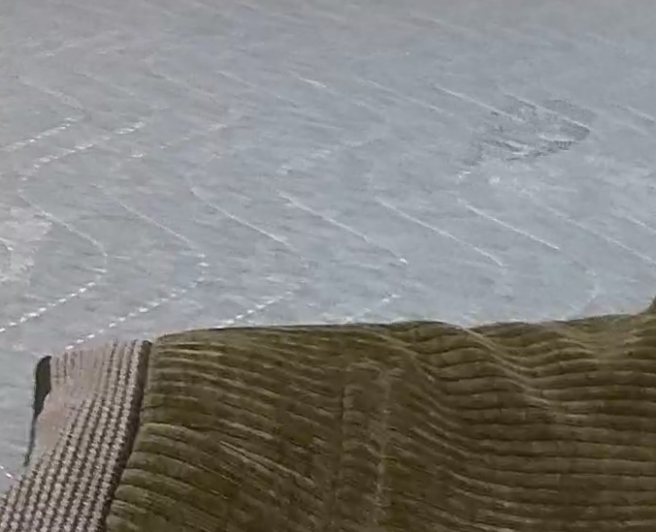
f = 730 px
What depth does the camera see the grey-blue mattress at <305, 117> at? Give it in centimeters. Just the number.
50.4

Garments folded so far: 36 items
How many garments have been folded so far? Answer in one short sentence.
So far, 36 items have been folded.

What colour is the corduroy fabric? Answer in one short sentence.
The corduroy fabric is olive brown.

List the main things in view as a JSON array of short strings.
["quilted fabric surface", "corduroy fabric", "ribbed knit band"]

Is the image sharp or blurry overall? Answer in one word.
Blurry

